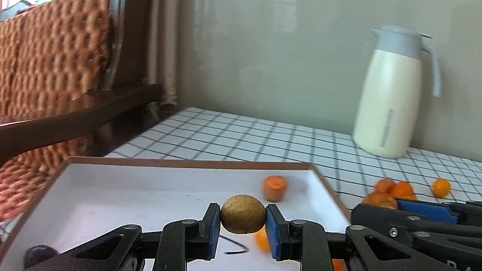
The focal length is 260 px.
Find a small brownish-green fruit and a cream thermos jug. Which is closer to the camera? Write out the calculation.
Small brownish-green fruit: pixel (242, 214), depth ≈ 13.2 cm
Cream thermos jug: pixel (388, 105), depth ≈ 45.5 cm
Depths: 13.2 < 45.5
Answer: small brownish-green fruit
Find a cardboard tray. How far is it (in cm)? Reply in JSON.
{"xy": [92, 196], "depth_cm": 29.4}
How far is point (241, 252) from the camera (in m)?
0.248
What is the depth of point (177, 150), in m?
0.453
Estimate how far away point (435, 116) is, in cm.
54.7
